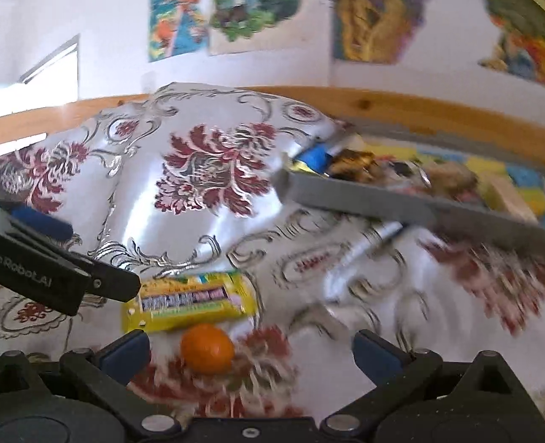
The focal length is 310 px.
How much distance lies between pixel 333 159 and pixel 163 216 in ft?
0.754

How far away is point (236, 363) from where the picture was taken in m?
0.209

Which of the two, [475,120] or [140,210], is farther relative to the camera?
[475,120]

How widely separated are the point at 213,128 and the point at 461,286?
36.5 centimetres

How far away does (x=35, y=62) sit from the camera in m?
1.188

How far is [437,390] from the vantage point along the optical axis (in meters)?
0.069

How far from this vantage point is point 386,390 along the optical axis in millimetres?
63

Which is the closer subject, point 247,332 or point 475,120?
point 247,332

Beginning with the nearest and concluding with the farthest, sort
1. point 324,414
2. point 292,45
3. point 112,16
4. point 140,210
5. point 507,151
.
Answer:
point 324,414 < point 140,210 < point 507,151 < point 292,45 < point 112,16

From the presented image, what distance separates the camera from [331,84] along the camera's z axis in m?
0.590

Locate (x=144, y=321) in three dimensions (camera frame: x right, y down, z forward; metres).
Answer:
(-0.096, 0.074, 0.216)

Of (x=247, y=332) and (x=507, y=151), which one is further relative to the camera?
(x=507, y=151)

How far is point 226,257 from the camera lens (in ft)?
0.989

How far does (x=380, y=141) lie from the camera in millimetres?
510

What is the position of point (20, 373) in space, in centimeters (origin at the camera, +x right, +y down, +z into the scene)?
(-6.4, 3.7, 5.4)

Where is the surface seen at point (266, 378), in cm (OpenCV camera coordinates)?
(-0.3, 10.7, 19.6)

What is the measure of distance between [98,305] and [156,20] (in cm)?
87.4

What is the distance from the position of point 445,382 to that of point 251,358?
0.167m

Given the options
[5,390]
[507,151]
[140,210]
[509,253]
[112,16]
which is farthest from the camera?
[112,16]

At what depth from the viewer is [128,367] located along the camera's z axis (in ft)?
0.311

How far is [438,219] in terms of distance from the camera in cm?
27.8

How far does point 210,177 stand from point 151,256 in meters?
0.127

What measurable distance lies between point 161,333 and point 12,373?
0.175m
